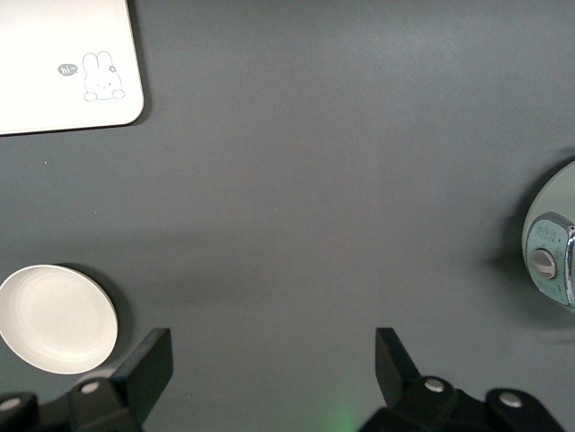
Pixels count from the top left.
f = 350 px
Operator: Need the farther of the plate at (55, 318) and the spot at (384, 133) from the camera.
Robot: The plate at (55, 318).
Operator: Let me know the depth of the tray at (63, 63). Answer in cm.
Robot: Roughly 47.7 centimeters.
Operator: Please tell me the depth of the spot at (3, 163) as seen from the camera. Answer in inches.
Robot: Roughly 20.4 inches.
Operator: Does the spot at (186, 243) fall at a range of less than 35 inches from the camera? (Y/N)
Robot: Y.
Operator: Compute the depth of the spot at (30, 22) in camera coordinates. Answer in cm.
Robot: Roughly 46.4 centimeters.
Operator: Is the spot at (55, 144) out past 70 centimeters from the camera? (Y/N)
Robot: N.
